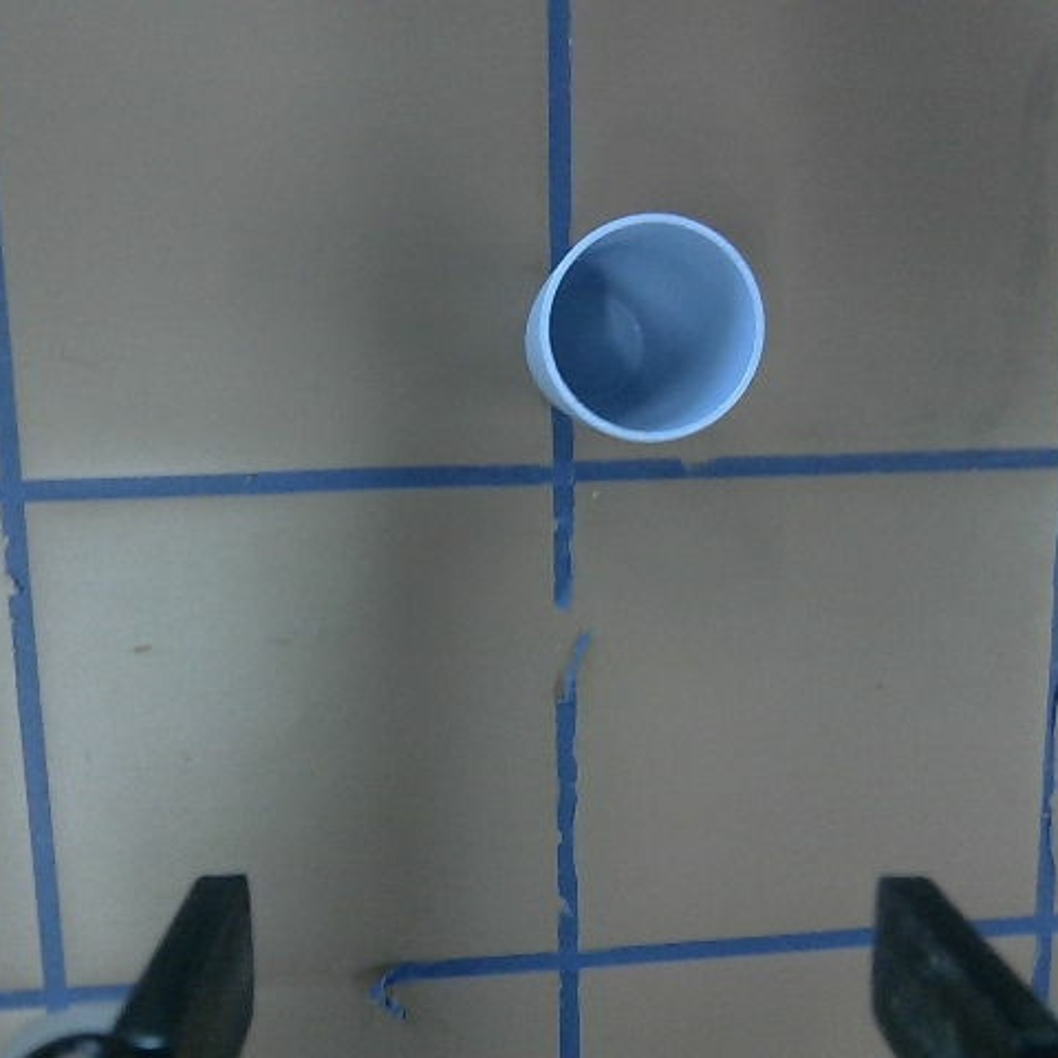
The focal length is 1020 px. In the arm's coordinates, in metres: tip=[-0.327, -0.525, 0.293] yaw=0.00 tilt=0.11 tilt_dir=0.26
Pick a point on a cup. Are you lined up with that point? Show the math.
Cup: at (642, 342)
Where the gripper would land: (436, 603)
Gap right in the picture: about 0.095 m
Gap up in the picture: about 0.116 m
Picture right, in the arm's axes = (cos(yaw), sin(yaw)) = (cos(0.00), sin(0.00)) = (1.000, 0.000)
Picture up, in the arm's axes = (-sin(yaw), cos(yaw)) = (0.000, 1.000)
Move = gap right * picture right + gap up * picture up = 0.095 * (1.000, 0.000) + 0.116 * (0.000, 1.000) = (0.095, 0.116) m
Target = tip + move = (-0.327, -0.525) + (0.095, 0.116) = (-0.232, -0.409) m
Distance to move = sqrt(0.095^2 + 0.116^2) = 0.150 m
Lined up (within 0.02 m)? 0.150 >= 0.02, so no
